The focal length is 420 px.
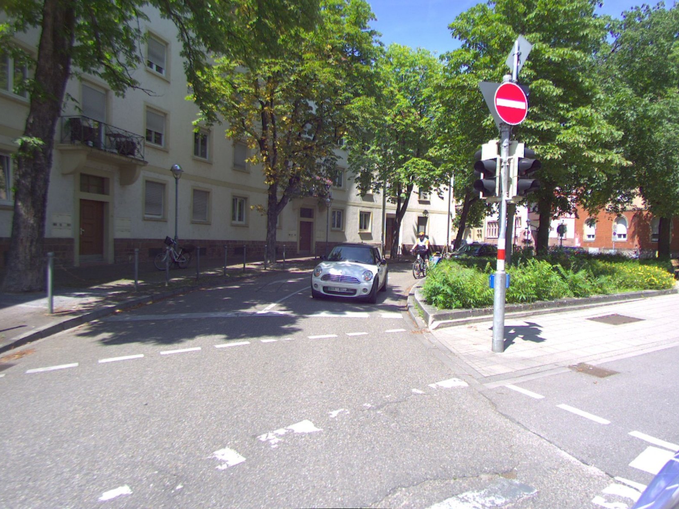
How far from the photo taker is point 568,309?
9.64m

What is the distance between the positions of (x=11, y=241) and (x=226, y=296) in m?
4.51

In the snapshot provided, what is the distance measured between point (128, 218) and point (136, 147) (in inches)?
110

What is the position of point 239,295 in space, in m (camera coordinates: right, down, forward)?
(-2.54, 0.99, 10.78)

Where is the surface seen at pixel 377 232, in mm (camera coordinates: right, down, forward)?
(3169, -1772, 34460)

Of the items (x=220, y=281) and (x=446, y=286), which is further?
(x=220, y=281)

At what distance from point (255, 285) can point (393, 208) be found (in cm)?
2411

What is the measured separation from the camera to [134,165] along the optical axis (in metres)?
16.4

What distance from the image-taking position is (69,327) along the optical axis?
7.06 metres

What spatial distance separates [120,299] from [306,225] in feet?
67.8

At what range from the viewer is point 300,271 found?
18.4 metres

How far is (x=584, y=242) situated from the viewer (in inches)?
1961

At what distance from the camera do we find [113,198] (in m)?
16.4

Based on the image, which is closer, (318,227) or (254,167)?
(254,167)

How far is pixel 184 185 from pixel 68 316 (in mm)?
13953

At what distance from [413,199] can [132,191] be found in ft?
80.6

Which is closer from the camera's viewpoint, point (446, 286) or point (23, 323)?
point (23, 323)

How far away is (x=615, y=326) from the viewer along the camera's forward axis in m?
8.08

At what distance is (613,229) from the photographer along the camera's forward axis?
4530cm

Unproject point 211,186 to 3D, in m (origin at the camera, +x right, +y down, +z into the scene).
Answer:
(-6.62, -3.41, 21.98)

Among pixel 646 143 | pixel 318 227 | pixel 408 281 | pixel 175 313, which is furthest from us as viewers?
pixel 318 227

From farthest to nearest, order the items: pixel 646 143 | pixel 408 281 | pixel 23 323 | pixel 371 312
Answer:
pixel 646 143 > pixel 408 281 > pixel 371 312 > pixel 23 323

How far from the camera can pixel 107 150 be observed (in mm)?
14714
